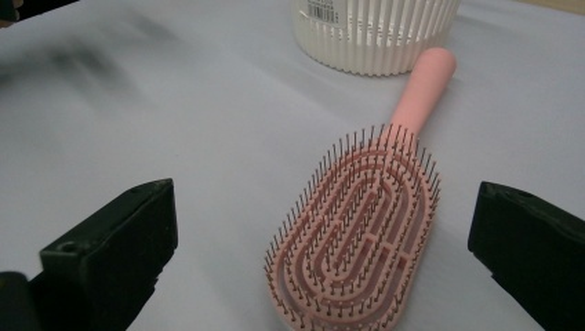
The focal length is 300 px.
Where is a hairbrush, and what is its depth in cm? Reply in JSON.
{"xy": [344, 251], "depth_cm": 15.9}
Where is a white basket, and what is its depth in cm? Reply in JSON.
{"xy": [366, 37], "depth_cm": 23.4}
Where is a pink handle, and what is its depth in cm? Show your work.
Location: (433, 71)
Edge pixels: (408, 83), (439, 98)
Size in the image = √((439 − 408)² + (98 − 83)²) = 34 px
True size ≈ 2.4 cm
Distance = focal length × true size / size in the image = 300 × 2.4 / 34 = 21.2 cm
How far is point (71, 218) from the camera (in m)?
0.208
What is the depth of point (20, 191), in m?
0.231
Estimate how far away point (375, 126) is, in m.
0.226
